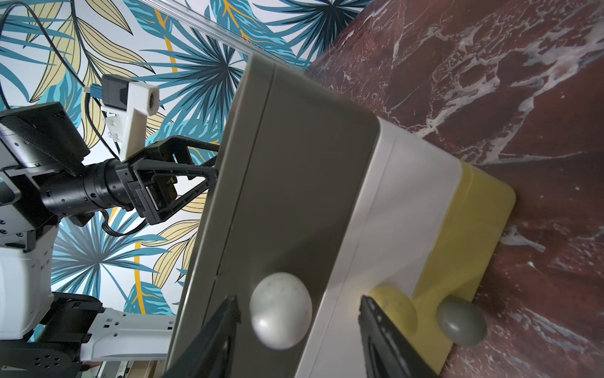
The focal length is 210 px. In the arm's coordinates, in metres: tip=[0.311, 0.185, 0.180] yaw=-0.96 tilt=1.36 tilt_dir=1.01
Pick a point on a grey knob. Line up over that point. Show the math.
Grey knob: pixel (460, 319)
Spot straight below the gripper: (298, 307)
Gap right in the picture ≈ 0.001 m
Gap up in the picture ≈ 0.004 m
Picture right, in the arm's axes = (cos(yaw), sin(yaw)) = (cos(-0.96), sin(-0.96)) = (0.574, -0.819)
Picture up, in the arm's axes = (-sin(yaw), cos(yaw)) = (0.819, 0.574)
Move = gap right × picture right + gap up × picture up = 0.001 × (0.574, -0.819) + 0.004 × (0.819, 0.574) = (0.004, 0.001) m
New position = tip + move = (0.311, 0.185) + (0.004, 0.001) = (0.315, 0.186) m
Distance to move = √(0.004² + 0.001²) = 0.004 m
Lined up before moving (within 0.02 m)? 0.004 < 0.02, so yes
